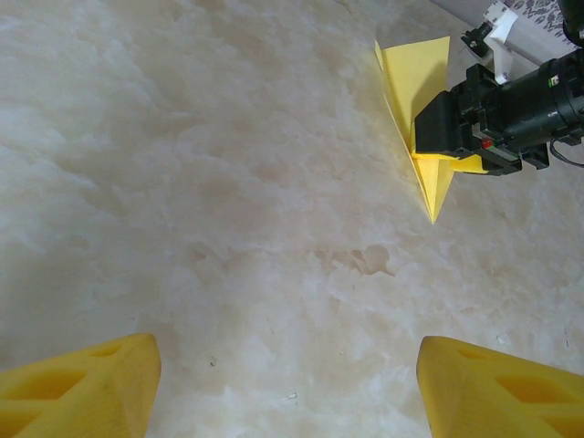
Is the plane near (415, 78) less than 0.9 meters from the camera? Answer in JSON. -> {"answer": true}
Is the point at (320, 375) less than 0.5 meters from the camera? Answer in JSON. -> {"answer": true}
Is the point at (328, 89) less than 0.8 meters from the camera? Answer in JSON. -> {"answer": true}
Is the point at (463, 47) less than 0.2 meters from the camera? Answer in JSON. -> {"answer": false}
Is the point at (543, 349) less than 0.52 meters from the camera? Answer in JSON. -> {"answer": true}
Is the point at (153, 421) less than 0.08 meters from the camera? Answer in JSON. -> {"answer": false}
